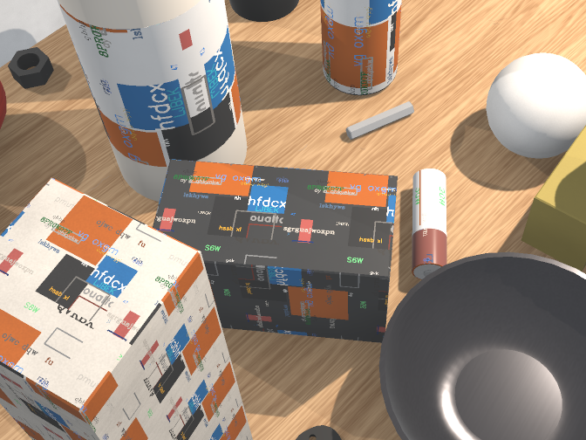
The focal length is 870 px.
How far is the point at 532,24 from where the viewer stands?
25.24 inches

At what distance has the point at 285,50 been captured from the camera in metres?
0.64

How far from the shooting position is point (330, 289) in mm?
460

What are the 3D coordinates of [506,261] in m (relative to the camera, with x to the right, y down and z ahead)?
(0.120, 0.023, 0.490)

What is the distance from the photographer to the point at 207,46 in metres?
0.47

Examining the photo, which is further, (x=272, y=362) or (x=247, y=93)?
(x=247, y=93)

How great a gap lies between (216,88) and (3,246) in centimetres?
21.6

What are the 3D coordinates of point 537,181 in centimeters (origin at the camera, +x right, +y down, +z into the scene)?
(15.9, -2.5, 56.4)

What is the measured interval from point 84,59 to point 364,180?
0.549ft

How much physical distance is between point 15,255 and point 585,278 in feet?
1.01

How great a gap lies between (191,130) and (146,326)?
235 millimetres

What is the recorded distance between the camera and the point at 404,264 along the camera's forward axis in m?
0.54

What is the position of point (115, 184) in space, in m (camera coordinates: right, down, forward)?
(-0.118, -0.024, 0.581)

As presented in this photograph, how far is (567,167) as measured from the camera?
510 millimetres

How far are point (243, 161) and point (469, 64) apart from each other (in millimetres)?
179

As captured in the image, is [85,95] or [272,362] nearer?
[272,362]

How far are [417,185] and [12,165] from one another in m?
0.27

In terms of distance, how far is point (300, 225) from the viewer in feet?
1.52

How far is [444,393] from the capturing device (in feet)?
1.59

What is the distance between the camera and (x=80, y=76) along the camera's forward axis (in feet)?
2.09
